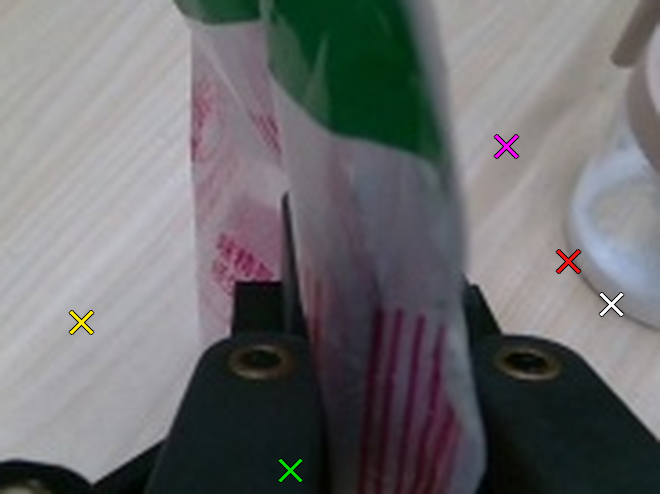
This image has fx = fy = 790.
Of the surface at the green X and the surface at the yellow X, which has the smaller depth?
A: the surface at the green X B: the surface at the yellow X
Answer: A
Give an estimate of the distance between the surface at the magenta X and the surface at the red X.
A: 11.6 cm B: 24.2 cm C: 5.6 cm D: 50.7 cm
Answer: C
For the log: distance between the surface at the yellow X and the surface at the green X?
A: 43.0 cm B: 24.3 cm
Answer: B
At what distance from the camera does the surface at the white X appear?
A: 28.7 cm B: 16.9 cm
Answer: A
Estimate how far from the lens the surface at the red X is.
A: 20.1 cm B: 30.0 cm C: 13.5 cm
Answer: B
